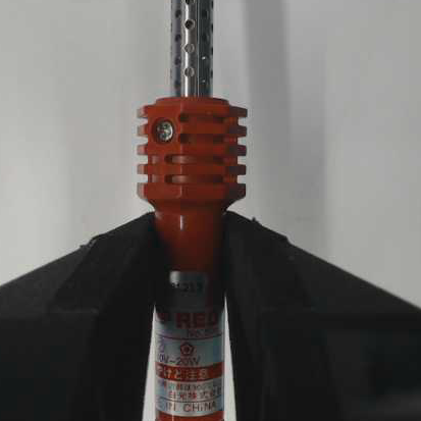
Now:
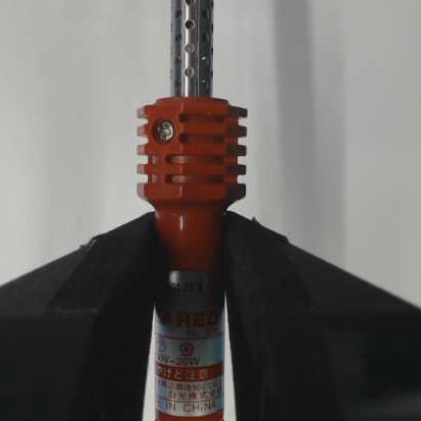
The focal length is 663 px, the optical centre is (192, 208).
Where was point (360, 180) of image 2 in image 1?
[386, 175]
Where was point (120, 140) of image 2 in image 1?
[128, 130]
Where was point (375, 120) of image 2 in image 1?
[405, 110]
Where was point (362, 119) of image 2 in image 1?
[390, 109]
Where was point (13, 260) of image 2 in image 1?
[13, 259]
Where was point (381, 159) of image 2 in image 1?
[410, 152]
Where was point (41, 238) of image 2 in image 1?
[42, 235]
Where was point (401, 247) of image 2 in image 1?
out of view
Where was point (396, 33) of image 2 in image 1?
out of view
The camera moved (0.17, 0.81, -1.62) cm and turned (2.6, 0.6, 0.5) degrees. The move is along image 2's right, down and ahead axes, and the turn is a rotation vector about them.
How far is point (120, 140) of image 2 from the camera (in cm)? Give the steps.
In image 1: (128, 130)
Lens distortion: small
Without the rotation = (128, 130) rotated by (-2.6, -0.6, -0.5) degrees = (121, 161)
Disparity in y = 161 − 140 = 21 px
Pixels from centre = 161 − 208 = -47 px
Depth = (focal length × move down − pixels from centre × move ahead) ÷ disparity = (663 × 0.81 − (-47) × (-1.62)) ÷ 21 = (537.03 − 76.14) ÷ 21 = 460.89 ÷ 21 = 21.9 cm
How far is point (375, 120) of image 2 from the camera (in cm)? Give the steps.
In image 1: (405, 110)
Lens distortion: small
Without the rotation = (405, 110) rotated by (-2.6, -0.6, -0.5) degrees = (395, 139)
Disparity in x = 395 − 375 = 20 px
Pixels from centre = 395 − 192 = 203 px
Depth = (focal length × move right − pixels from centre × move ahead) ÷ disparity = (663 × 0.17 − 203 × (-1.62)) ÷ 20 = (112.71 − (-328.86)) ÷ 20 = 441.57 ÷ 20 = 22.1 cm
